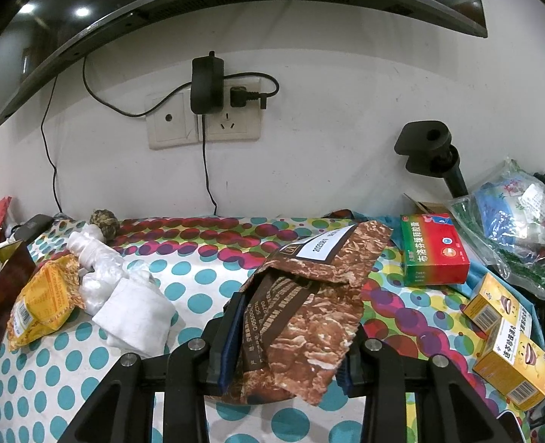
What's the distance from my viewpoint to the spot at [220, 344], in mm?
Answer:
72 millimeters.
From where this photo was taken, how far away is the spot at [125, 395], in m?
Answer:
0.043 meters.
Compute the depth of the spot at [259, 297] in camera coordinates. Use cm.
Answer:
9.4 centimeters.
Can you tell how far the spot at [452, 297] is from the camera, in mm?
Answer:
186 millimeters.
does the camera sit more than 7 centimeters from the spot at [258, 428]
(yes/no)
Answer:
Yes.
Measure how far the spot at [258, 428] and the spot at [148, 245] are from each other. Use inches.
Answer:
10.6 inches.
